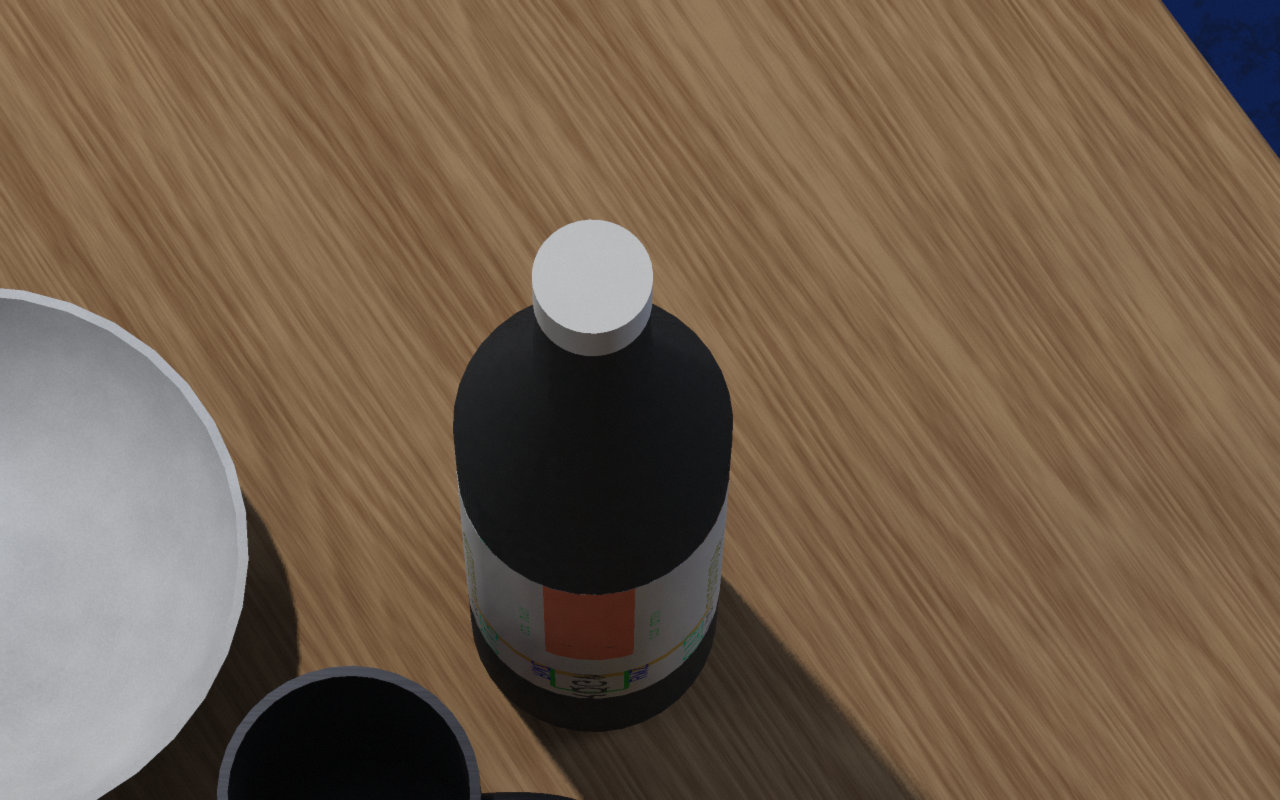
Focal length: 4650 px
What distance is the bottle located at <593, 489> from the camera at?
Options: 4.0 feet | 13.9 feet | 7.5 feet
4.0 feet

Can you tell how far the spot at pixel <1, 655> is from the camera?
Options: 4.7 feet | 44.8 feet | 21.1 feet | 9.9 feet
4.7 feet

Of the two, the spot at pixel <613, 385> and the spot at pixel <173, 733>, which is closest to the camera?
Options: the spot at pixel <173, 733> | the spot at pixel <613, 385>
the spot at pixel <613, 385>

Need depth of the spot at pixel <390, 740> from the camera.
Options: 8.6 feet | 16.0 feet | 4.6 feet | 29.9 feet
4.6 feet

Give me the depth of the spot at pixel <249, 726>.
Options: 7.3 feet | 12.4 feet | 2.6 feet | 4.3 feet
4.3 feet

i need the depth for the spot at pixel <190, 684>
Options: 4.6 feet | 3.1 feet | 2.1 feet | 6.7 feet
4.6 feet

